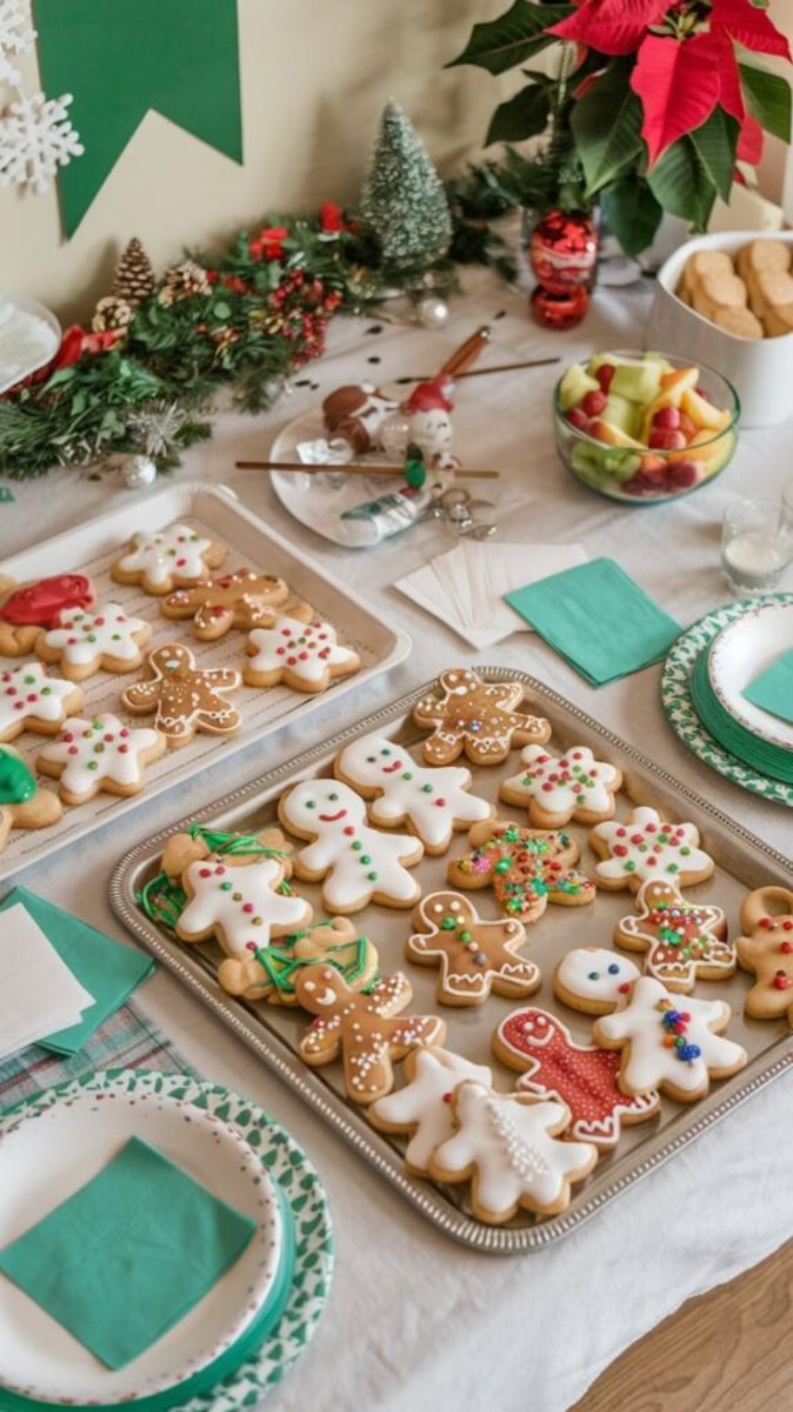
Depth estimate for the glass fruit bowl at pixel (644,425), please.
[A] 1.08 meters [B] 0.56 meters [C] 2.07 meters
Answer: C
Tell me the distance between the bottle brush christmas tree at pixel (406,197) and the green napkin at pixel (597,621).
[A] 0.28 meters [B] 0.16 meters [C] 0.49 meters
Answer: C
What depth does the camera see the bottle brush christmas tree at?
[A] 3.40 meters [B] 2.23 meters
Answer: B
